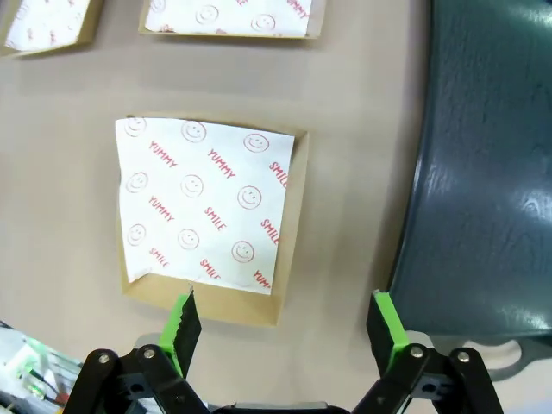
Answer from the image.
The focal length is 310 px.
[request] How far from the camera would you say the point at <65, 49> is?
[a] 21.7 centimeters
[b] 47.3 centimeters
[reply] [a] 21.7 centimeters
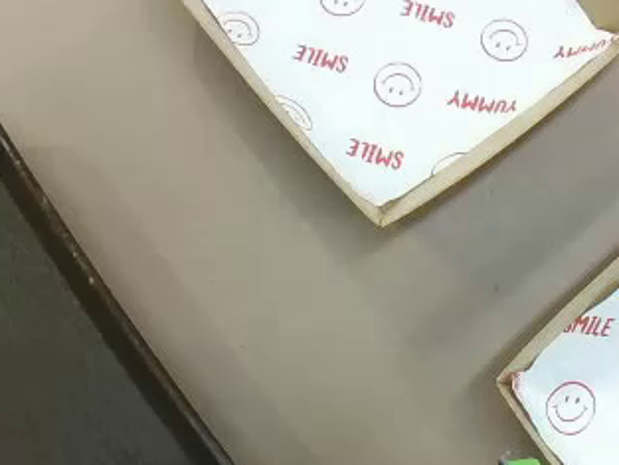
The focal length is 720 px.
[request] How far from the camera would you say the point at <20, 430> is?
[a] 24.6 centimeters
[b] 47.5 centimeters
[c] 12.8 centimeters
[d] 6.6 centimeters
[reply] [a] 24.6 centimeters
